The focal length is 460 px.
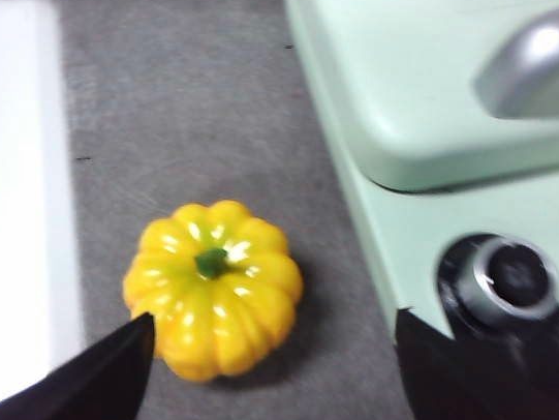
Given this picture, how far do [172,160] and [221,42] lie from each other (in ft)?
0.325

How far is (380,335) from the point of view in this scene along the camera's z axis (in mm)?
245

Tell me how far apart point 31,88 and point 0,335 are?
0.157m

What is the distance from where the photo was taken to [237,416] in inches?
8.87

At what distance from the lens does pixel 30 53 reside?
313 millimetres

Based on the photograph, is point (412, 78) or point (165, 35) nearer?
point (412, 78)

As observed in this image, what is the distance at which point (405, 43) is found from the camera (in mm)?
213

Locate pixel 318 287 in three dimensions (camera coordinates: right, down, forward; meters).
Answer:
(0.021, 0.042, 0.254)

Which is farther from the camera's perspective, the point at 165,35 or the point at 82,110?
the point at 165,35

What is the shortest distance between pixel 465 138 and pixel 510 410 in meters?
0.141

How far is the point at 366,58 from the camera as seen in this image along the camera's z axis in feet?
0.691

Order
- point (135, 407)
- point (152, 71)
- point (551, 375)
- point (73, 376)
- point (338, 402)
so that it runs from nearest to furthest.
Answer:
point (73, 376)
point (135, 407)
point (551, 375)
point (338, 402)
point (152, 71)

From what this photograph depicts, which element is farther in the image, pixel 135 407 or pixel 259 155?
pixel 259 155

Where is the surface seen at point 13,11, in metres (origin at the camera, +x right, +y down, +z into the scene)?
(-0.186, -0.139, 0.327)

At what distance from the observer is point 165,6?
0.337 meters

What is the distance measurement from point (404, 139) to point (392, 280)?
0.198 feet

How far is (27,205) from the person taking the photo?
0.266 m

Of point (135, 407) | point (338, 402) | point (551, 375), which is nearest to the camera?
point (135, 407)

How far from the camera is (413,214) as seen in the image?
0.213 metres

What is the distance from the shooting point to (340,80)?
215 mm

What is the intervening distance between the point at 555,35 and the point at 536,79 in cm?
1.6

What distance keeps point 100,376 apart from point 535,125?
0.191 metres

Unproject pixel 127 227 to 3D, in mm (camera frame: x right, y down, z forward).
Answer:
(-86, 10, 263)
